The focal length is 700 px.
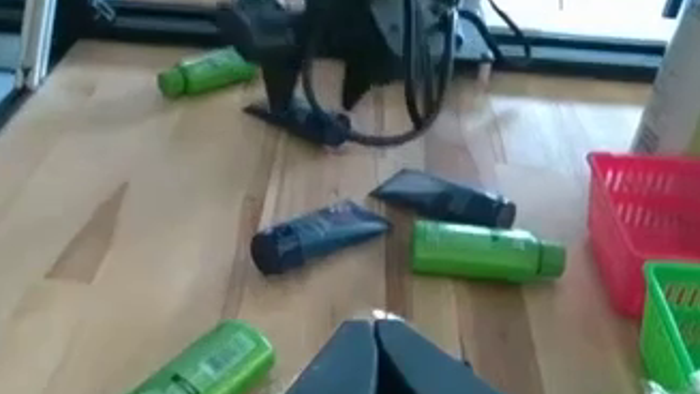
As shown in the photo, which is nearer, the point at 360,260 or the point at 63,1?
the point at 360,260

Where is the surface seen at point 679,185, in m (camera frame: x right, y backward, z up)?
(0.226, -0.488, 0.008)

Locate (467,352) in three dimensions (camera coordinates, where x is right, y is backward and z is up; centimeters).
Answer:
(6.7, -39.8, -8.9)

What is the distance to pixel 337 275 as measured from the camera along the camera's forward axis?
44.3 cm

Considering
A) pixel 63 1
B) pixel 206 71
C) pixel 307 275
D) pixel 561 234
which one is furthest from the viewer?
pixel 63 1

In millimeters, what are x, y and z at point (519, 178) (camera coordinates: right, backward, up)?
(132, -553, 14)

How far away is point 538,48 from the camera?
2.398ft

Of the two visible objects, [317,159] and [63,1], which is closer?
[317,159]

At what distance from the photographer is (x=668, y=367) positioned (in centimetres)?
35.0

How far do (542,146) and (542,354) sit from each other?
0.242 m

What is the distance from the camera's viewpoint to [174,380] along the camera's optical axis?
1.092ft

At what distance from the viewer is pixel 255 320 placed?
40.4 cm

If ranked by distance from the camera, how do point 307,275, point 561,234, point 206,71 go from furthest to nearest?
1. point 206,71
2. point 561,234
3. point 307,275

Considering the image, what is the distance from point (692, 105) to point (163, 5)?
0.523m

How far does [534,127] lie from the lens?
620 mm

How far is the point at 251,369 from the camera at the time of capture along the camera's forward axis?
0.351 metres

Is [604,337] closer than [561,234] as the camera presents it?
Yes

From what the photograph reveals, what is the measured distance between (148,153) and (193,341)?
0.673ft

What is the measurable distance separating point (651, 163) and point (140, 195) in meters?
0.357

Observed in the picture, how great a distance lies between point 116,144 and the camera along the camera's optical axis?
546 mm

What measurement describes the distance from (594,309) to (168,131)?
35.3 centimetres

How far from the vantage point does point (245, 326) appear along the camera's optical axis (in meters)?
0.368

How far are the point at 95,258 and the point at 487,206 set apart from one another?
26.3cm
